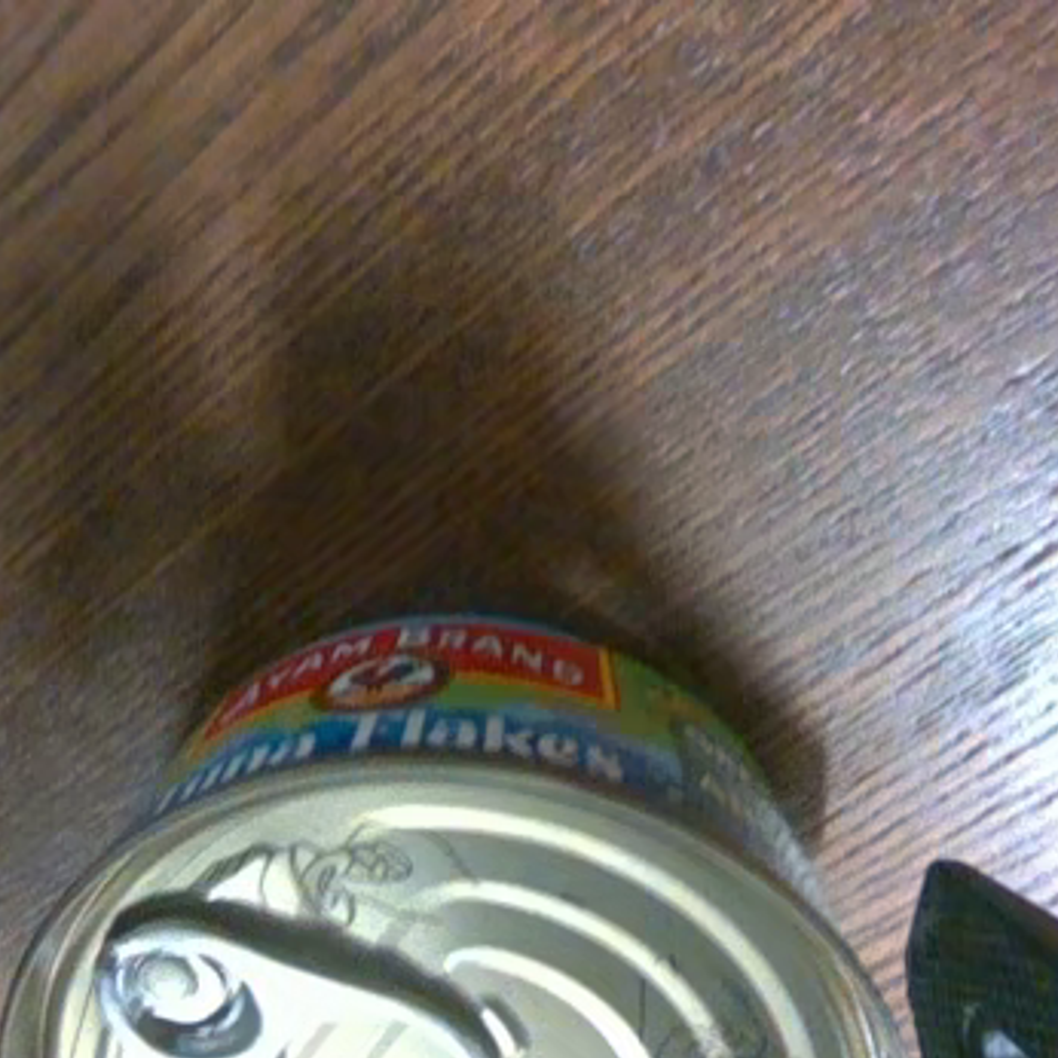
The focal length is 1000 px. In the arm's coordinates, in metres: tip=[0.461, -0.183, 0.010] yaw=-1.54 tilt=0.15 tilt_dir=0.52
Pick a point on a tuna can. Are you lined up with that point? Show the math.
Tuna can: pixel (454, 897)
Going straight down, the gripper lands at: (438, 911)
Gap right in the picture ≈ 0.003 m
Gap up in the picture ≈ 0.015 m
Picture right, in the arm's axes = (cos(yaw), sin(yaw)) = (cos(-1.54), sin(-1.54)) = (0.031, -1.000)
Picture up, in the arm's axes = (-sin(yaw), cos(yaw)) = (1.000, 0.031)
Move = gap right × picture right + gap up × picture up = 0.003 × (0.031, -1.000) + 0.015 × (1.000, 0.031) = (0.015, -0.003) m
Goal = tip + move = (0.461, -0.183) + (0.015, -0.003) = (0.476, -0.186) m
Distance to move = √(0.015² + (-0.003)²) = 0.015 m
Lined up (within 0.02 m)? 0.015 < 0.02, so yes
